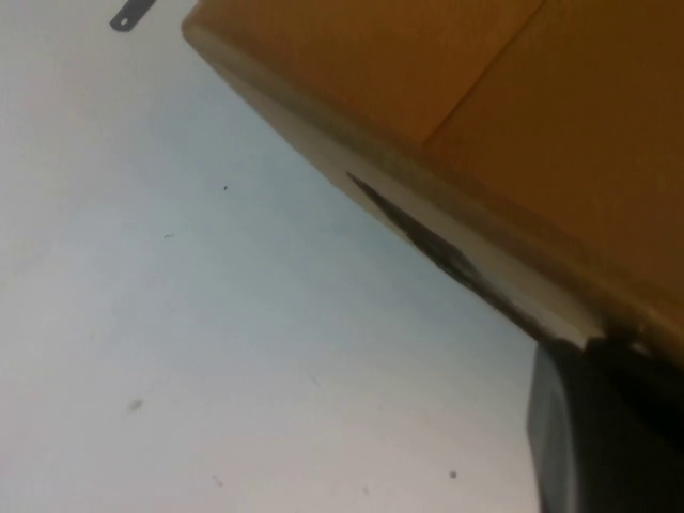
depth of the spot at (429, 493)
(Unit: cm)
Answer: About 33.8 centimetres from the camera.
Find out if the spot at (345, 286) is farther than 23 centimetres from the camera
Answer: yes
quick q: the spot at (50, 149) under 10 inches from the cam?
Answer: no
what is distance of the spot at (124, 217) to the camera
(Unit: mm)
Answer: The depth is 484 millimetres.
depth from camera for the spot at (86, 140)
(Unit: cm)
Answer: It's 53.4 centimetres away.
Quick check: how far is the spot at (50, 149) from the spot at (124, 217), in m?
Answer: My estimate is 0.115 metres.
